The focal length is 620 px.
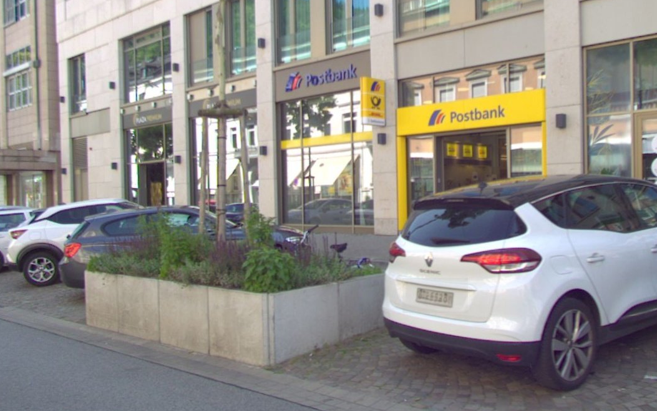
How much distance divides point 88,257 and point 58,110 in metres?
24.8

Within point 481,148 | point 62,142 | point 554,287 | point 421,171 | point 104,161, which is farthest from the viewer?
point 62,142

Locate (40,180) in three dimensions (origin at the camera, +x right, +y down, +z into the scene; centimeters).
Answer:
(-1541, -128, 3434)

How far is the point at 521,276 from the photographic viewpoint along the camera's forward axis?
179 inches

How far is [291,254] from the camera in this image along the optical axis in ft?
23.3

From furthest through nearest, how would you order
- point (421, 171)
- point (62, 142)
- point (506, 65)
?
point (62, 142), point (421, 171), point (506, 65)

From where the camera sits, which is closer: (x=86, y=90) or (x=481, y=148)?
(x=481, y=148)

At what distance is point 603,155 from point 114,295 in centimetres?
972

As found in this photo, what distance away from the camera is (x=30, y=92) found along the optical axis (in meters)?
32.0

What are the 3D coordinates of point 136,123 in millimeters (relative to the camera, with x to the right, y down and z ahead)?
(-7723, -3239, 25685)

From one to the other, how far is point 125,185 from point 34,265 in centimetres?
1440

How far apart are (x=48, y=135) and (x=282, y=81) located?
54.6 feet

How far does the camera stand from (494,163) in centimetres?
2342

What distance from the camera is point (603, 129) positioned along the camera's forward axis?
12.4 m

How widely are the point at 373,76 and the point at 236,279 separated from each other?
35.9 feet

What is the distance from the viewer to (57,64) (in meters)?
31.0

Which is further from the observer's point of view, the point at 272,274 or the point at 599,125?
the point at 599,125

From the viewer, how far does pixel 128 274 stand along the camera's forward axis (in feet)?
25.8

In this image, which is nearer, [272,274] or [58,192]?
[272,274]

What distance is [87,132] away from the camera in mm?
28753

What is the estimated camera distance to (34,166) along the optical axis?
99.6 feet

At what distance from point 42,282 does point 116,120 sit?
1495cm

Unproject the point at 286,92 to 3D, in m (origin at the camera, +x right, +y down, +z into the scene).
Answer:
(-1.25, -3.35, 19.08)
